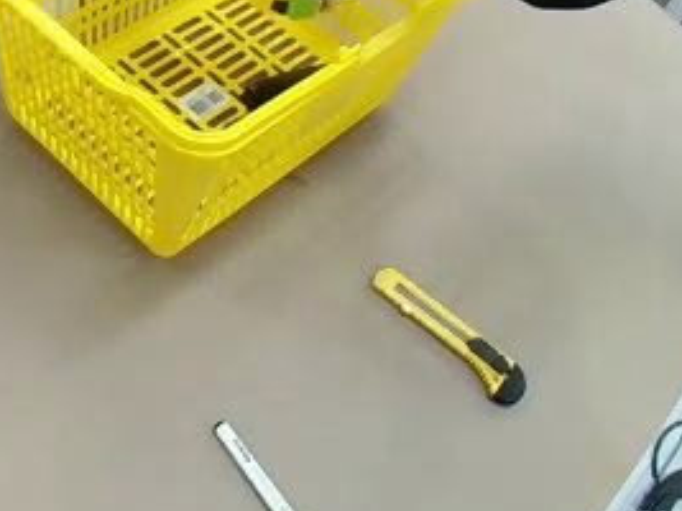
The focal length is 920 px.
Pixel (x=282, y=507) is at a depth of sixty centimetres.
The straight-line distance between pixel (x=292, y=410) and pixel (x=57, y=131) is twenty-six centimetres.
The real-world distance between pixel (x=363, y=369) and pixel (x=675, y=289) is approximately thirty-four centimetres.
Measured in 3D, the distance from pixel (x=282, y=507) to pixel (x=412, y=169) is thirty-three centimetres.
